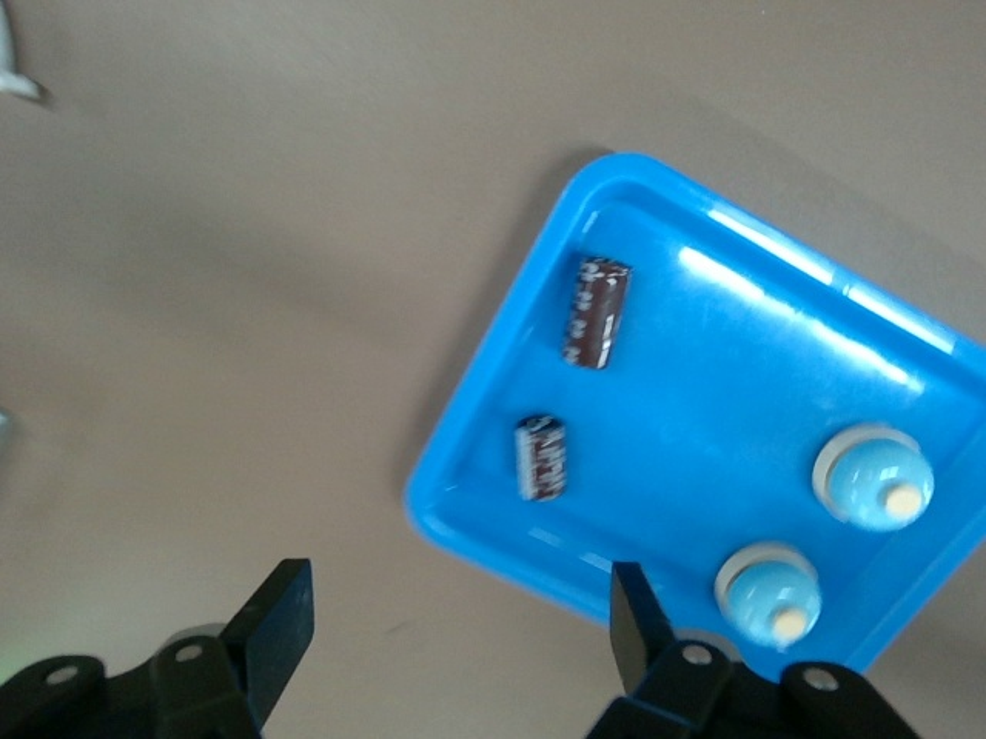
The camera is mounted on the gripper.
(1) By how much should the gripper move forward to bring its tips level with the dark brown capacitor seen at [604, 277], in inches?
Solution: 6.9 in
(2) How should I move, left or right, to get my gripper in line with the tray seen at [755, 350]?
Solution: right
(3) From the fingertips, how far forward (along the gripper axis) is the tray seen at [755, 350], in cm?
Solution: 20.7 cm
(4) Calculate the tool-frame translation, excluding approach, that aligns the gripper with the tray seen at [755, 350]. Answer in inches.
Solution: 6.6 in right, then 2.4 in up
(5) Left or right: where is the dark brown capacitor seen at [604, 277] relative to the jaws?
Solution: right
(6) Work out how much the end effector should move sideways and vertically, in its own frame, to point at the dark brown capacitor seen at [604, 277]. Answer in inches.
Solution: 2.7 in right, then 4.0 in up
